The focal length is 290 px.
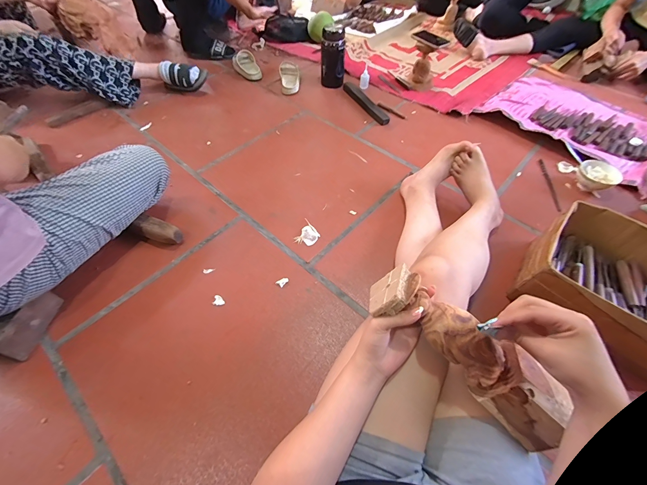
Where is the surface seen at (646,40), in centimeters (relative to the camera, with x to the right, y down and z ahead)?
(171.9, -107.8, 152.8)

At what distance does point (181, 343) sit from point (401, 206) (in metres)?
0.658

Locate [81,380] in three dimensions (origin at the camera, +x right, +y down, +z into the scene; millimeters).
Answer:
(-494, 282, 585)

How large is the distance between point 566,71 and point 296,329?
1.800 metres

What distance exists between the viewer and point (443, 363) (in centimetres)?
43.1

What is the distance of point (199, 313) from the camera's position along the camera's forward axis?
2.154ft

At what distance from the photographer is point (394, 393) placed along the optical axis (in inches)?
15.82

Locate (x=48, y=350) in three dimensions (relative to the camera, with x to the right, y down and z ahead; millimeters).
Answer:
(-594, 234, 620)

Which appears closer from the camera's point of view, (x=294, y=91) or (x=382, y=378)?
(x=382, y=378)

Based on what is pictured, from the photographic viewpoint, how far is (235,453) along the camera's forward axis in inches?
20.01

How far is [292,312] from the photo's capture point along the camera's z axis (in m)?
0.654

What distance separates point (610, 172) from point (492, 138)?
1.198 feet

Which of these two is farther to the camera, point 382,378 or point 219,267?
point 219,267

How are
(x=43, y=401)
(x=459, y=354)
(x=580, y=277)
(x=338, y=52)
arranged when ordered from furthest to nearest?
1. (x=338, y=52)
2. (x=580, y=277)
3. (x=43, y=401)
4. (x=459, y=354)

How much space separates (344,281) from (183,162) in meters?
0.701

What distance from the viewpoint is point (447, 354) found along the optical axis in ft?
1.313

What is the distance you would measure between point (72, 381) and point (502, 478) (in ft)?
2.540

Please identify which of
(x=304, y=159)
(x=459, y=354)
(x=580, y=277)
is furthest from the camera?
(x=304, y=159)

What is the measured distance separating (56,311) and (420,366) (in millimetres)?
799

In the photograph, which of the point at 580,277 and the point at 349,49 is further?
the point at 349,49

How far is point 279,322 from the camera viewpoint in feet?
2.089

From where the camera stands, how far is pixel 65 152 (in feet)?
3.372

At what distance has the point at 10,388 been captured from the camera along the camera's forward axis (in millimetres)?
580
